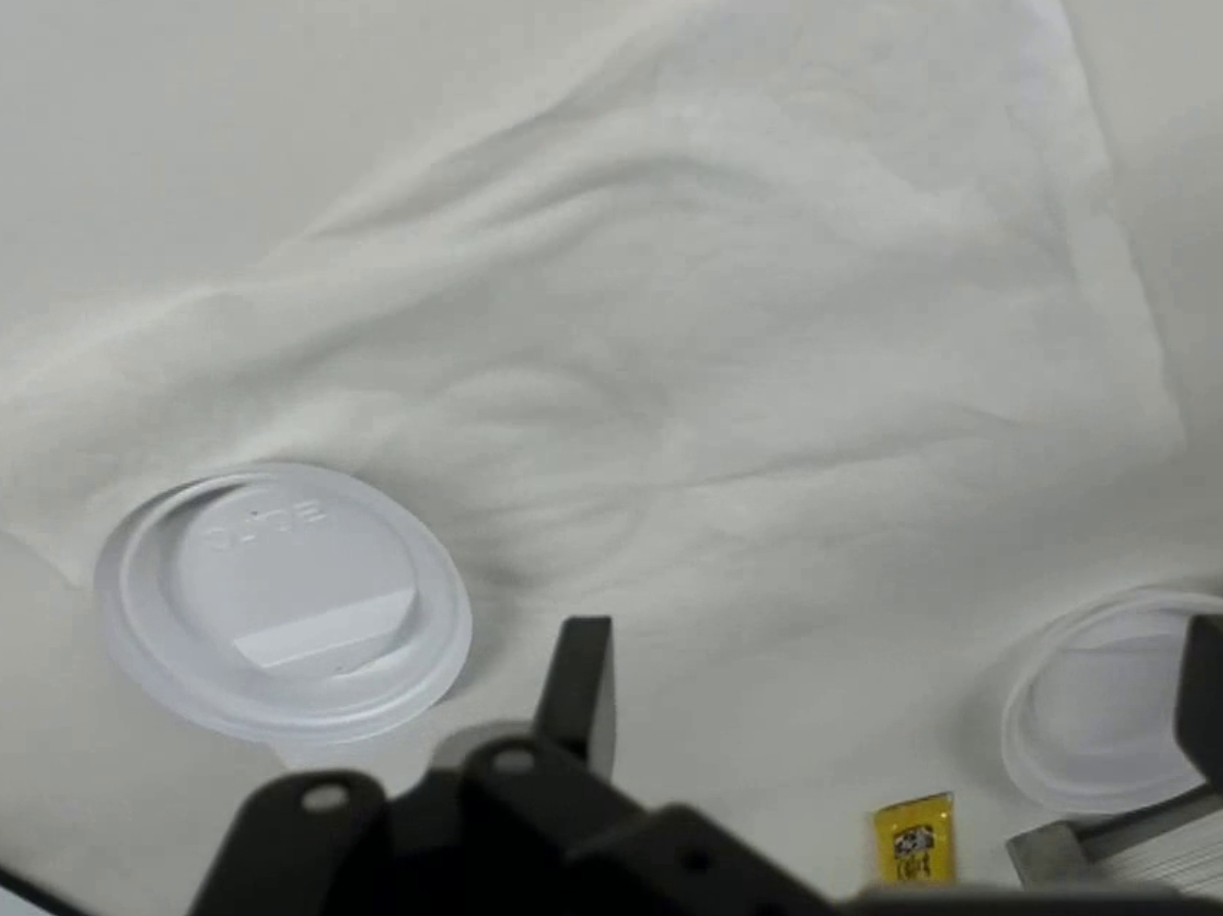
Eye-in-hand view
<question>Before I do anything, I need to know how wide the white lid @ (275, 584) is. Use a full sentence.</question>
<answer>The span of the white lid @ (275, 584) from edge to edge is 0.099 metres.</answer>
